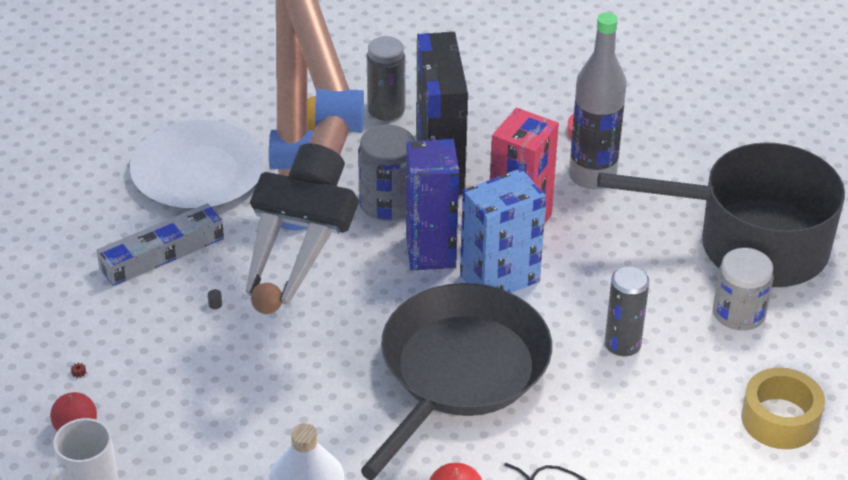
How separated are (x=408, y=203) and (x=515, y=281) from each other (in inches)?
7.63

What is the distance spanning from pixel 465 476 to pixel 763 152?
0.77 m

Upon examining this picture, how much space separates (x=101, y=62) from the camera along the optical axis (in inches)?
122.46

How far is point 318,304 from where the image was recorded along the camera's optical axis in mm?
2693

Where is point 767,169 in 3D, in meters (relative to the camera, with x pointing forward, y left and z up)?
(2.824, -0.526, 0.108)

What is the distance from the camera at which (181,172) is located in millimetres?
2899

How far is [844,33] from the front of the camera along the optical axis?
319.0 centimetres

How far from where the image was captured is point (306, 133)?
2.73m

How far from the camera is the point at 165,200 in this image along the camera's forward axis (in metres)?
2.83

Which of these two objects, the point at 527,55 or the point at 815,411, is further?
the point at 527,55

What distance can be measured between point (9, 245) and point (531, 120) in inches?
31.76

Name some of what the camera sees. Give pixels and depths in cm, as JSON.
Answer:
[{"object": "ball", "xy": [266, 298], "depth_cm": 244.1}, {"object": "cap", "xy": [214, 299], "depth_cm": 266.9}]

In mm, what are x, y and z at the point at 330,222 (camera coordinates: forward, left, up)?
(2473, 125, 23)

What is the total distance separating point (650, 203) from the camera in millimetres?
2862

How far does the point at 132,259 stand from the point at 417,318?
43.0cm

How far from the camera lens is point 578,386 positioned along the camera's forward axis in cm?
257.9

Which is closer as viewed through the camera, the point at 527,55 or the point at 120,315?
the point at 120,315
